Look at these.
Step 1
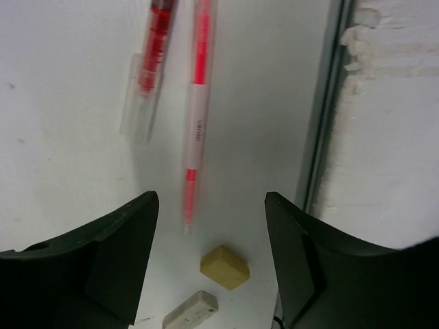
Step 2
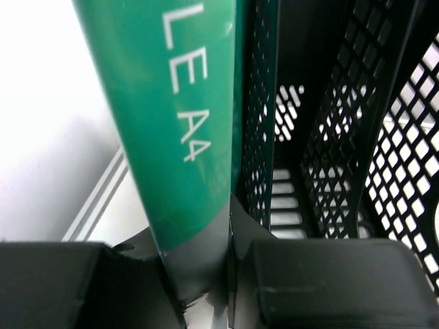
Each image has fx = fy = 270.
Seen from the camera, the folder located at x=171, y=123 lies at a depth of 2.0 inches.
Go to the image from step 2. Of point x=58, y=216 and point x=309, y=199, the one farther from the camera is point x=58, y=216.
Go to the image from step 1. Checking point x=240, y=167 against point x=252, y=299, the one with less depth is point x=240, y=167.
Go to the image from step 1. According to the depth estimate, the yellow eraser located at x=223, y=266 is 7.5 inches from the camera.
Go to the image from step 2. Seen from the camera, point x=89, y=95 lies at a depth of 17.8 inches.
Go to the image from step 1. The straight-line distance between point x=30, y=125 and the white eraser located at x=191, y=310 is 7.1 inches.
